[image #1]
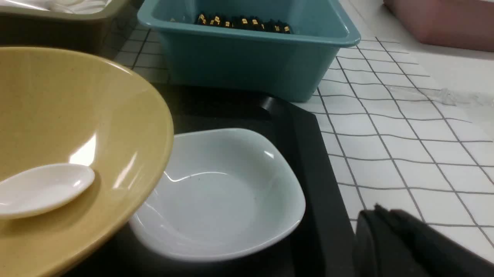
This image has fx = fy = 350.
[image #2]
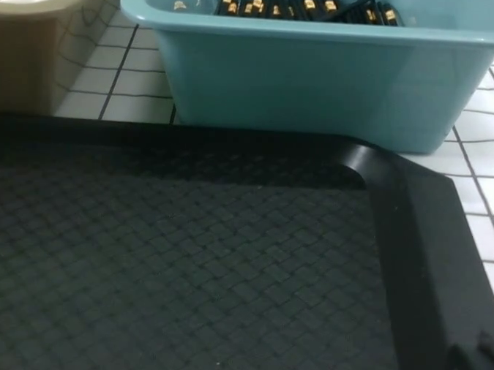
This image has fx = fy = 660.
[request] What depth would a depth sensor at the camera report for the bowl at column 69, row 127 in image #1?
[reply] 28.4 centimetres
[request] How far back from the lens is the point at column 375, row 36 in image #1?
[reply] 67.3 centimetres
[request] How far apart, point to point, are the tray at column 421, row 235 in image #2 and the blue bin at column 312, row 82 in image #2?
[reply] 12.3 centimetres
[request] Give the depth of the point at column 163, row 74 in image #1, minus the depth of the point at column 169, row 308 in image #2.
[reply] 15.2 centimetres
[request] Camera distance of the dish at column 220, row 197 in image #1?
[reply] 29.5 centimetres
